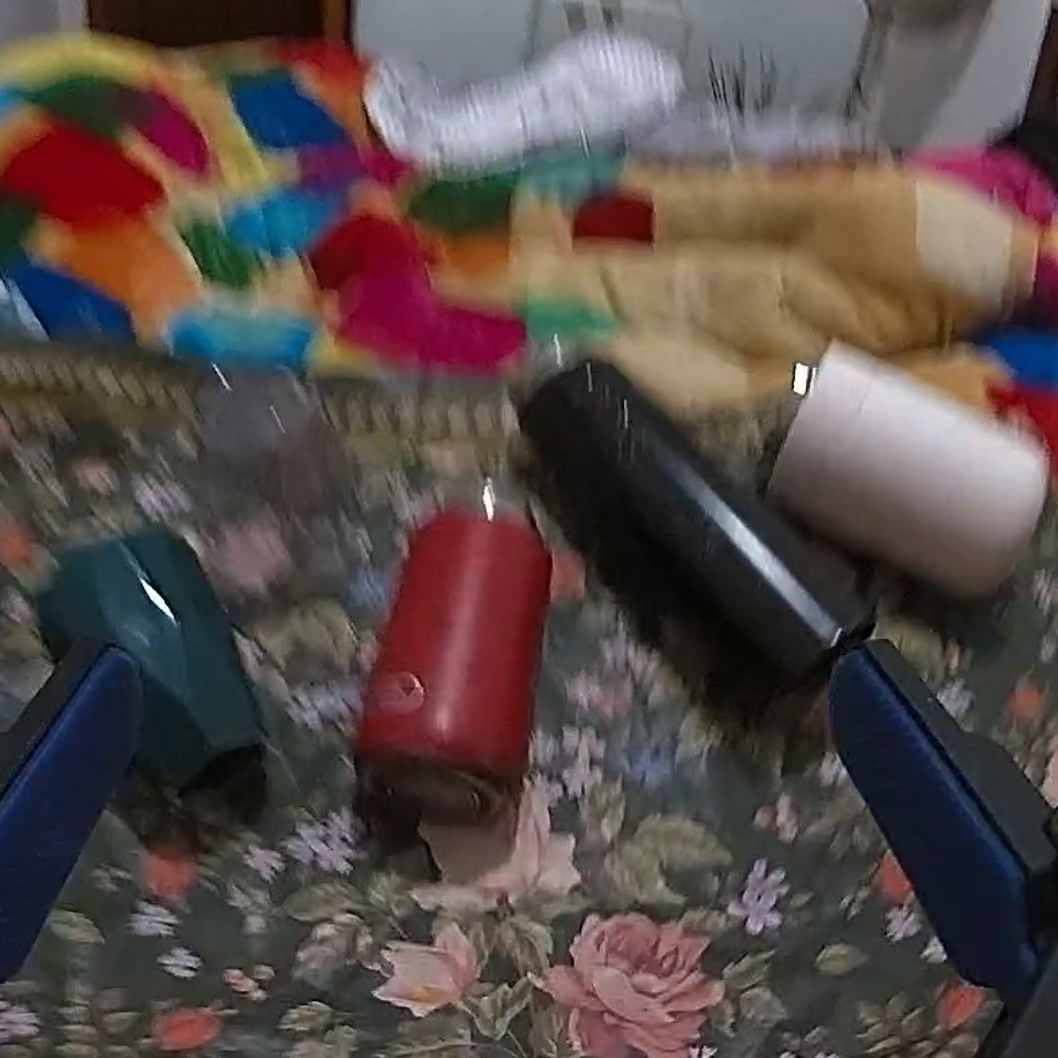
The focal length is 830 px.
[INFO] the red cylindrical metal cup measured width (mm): 56
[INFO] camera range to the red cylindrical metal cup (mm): 260
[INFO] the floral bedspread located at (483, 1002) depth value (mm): 220
